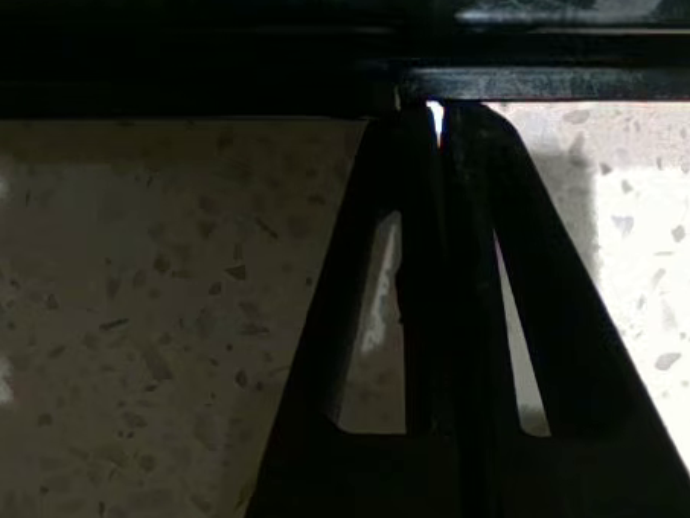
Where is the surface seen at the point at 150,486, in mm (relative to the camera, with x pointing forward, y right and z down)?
(172, -33, 38)

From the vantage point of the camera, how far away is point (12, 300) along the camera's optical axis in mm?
163

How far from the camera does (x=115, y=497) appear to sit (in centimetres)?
17.3

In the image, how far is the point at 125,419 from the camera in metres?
0.169

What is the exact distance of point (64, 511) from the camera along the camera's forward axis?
173 millimetres

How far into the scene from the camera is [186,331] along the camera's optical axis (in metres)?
0.165

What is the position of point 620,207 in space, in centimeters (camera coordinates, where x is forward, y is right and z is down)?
(16.6, 4.6, -0.9)

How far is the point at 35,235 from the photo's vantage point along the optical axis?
0.524 ft

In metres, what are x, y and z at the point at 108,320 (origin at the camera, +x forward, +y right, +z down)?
(0.165, -0.039, 0.010)

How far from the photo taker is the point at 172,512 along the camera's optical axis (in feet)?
0.568

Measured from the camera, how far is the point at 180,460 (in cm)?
17.1

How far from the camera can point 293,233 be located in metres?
0.161
